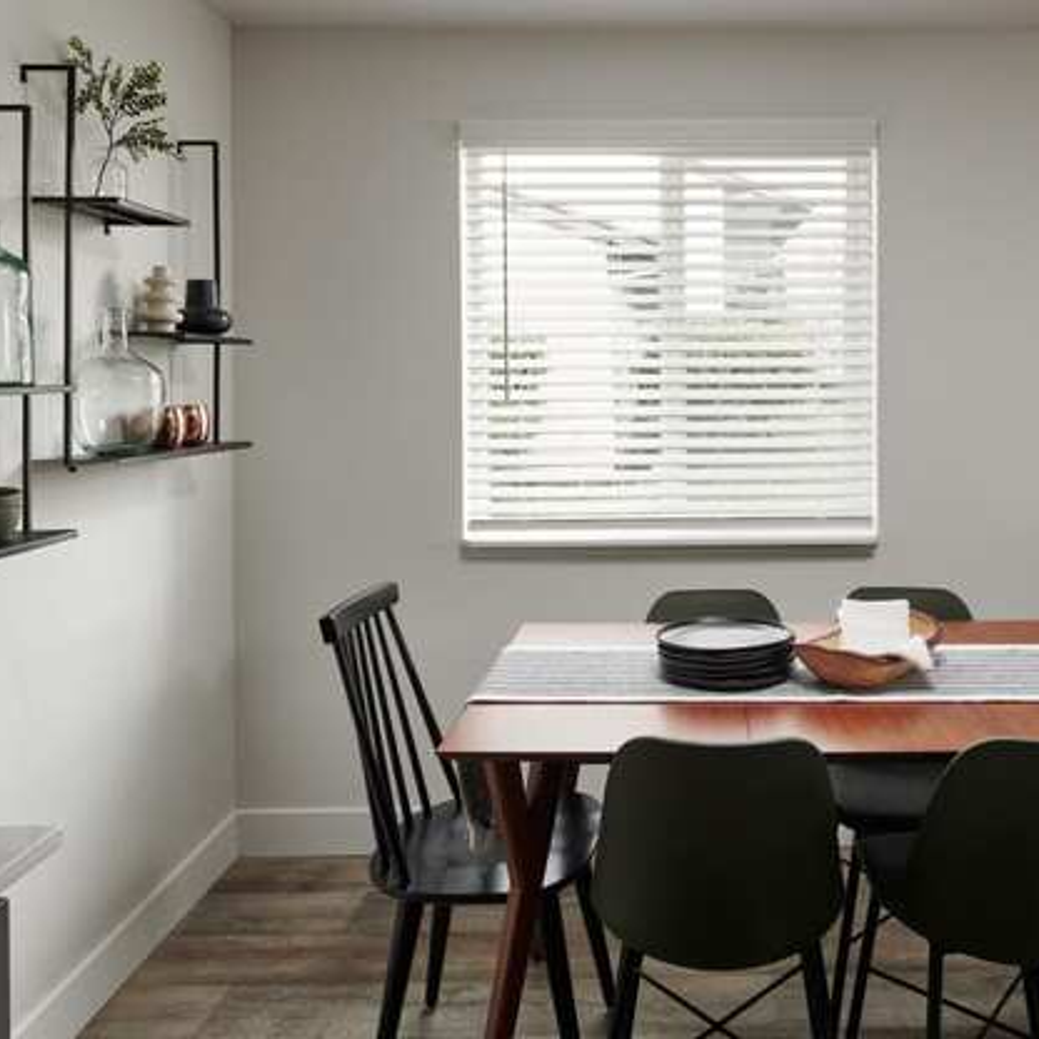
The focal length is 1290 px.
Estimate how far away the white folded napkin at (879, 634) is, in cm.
280.7
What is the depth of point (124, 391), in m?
2.910
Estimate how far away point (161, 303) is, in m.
3.072
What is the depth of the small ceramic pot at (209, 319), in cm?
320.7
